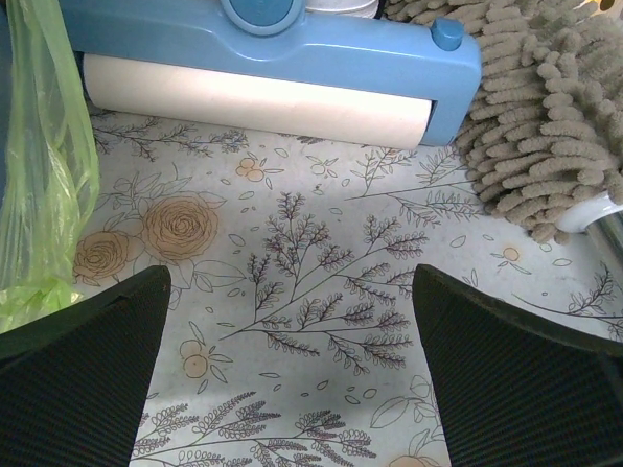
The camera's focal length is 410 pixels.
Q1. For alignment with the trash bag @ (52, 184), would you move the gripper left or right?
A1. Hmm, left.

